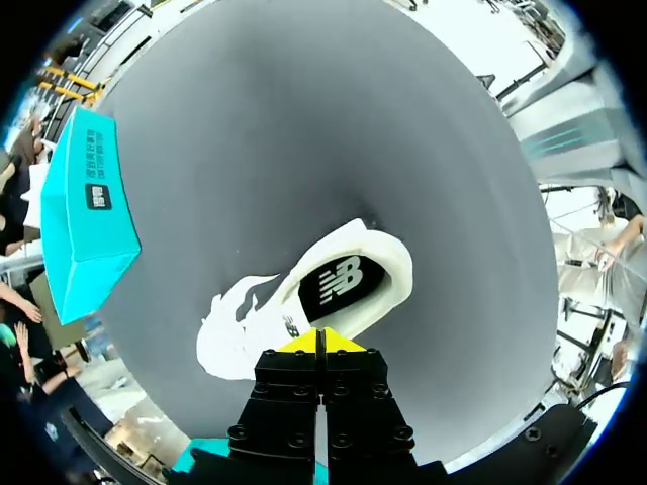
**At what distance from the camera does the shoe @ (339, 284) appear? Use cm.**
It's 21.8 cm away.

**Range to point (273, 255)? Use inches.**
Close to 10.1 in.

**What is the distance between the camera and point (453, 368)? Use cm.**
Point (453, 368) sits about 26.2 cm away.

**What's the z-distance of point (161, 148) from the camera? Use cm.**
About 24.9 cm.

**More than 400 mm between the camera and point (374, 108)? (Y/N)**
N

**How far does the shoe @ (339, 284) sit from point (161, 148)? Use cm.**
Just about 34.9 cm.

